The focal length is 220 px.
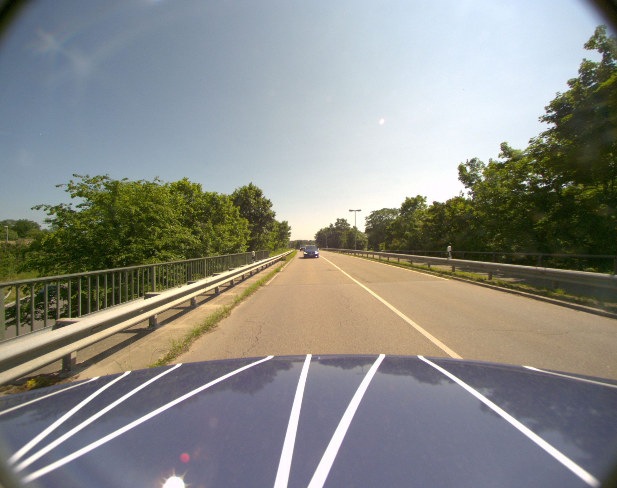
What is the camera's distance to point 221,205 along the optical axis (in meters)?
15.3

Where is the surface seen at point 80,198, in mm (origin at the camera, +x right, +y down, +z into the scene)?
(-9170, -1891, 8650)

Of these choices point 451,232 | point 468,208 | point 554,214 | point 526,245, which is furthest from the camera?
point 468,208

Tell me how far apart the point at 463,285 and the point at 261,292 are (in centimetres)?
755

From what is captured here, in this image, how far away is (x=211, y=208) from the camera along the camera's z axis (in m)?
15.0

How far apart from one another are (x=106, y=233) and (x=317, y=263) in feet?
49.2

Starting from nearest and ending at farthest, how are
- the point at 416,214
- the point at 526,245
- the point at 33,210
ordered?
the point at 33,210
the point at 526,245
the point at 416,214

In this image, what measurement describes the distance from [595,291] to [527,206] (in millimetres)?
7655

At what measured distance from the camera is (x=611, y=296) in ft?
14.6

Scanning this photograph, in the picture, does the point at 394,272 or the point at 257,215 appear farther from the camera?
the point at 257,215

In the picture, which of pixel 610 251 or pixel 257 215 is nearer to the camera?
pixel 610 251

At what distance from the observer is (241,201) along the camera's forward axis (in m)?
26.6

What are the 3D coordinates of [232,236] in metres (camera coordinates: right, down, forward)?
(-5.62, -0.75, 15.77)

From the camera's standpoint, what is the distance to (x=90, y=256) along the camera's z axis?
9704mm

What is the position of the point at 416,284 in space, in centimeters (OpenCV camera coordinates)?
(451, 161, 912)

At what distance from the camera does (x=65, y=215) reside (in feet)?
33.4

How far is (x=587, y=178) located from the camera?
8456mm

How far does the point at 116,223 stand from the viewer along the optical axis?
10094 millimetres

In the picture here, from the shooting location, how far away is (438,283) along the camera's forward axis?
9.28 metres

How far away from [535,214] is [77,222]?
65.3 ft

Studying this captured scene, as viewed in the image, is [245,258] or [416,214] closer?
[245,258]

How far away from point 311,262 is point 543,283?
15801 mm

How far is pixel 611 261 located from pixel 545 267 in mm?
2956
